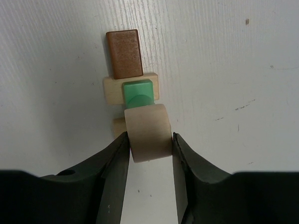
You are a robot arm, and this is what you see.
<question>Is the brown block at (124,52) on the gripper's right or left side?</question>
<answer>left</answer>
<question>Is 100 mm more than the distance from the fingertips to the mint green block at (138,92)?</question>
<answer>yes</answer>
